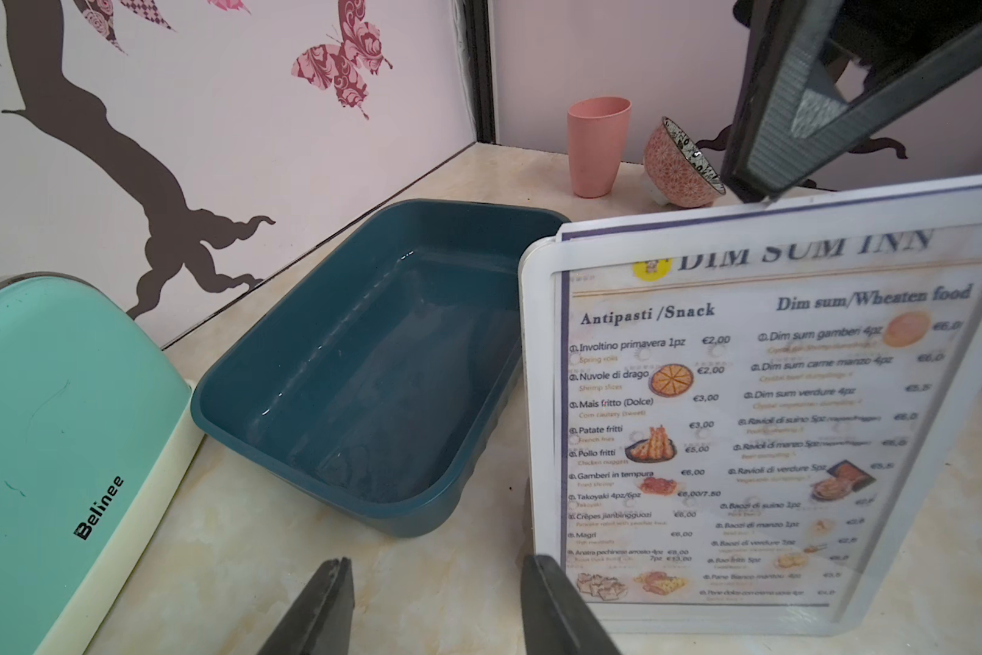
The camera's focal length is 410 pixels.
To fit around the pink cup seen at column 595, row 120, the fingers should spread 0.074 m.
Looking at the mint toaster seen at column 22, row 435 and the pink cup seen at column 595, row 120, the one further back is the pink cup.
